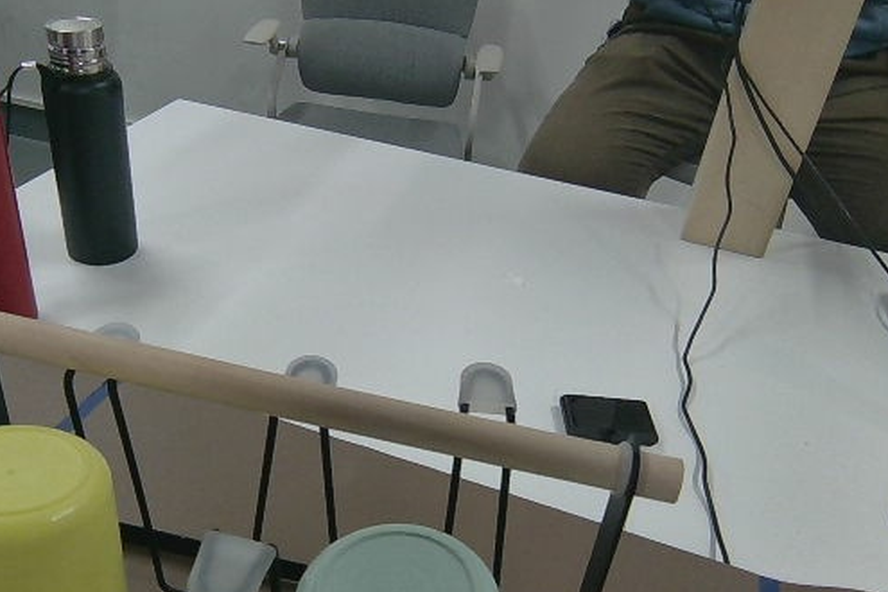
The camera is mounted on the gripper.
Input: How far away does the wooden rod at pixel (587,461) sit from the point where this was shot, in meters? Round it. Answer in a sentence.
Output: The wooden rod at pixel (587,461) lies at roughly 0.25 m from the camera.
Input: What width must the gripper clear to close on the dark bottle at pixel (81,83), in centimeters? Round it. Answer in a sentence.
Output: The span of the dark bottle at pixel (81,83) from edge to edge is 7 cm.
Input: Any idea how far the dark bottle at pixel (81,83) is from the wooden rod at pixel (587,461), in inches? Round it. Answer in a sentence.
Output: The straight-line distance between the dark bottle at pixel (81,83) and the wooden rod at pixel (587,461) is 25 in.
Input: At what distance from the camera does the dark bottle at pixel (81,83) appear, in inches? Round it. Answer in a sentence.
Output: Looking through the camera, the dark bottle at pixel (81,83) is about 29 in away.
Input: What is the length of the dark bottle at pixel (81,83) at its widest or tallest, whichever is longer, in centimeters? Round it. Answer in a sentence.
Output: At full length, the dark bottle at pixel (81,83) measures close to 23 cm.
